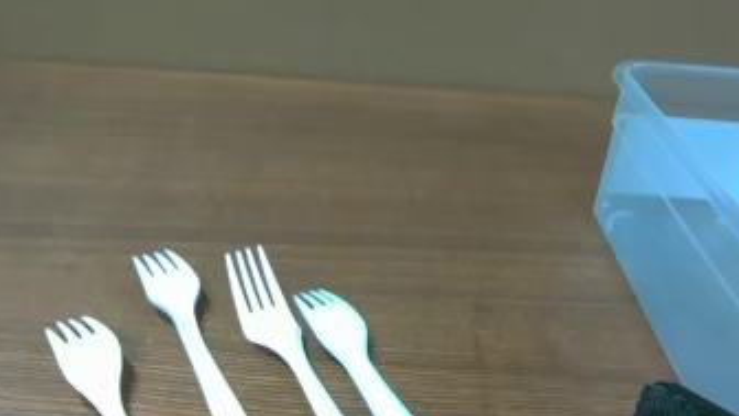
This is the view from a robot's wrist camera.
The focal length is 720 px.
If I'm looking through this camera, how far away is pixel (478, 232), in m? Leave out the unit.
0.446

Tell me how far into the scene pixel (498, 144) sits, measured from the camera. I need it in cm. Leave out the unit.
54.8

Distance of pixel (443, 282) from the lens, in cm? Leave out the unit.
40.0

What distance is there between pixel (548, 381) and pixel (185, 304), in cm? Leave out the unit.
17.8

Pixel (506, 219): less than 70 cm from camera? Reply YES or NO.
YES

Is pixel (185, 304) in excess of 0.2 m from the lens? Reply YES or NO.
YES

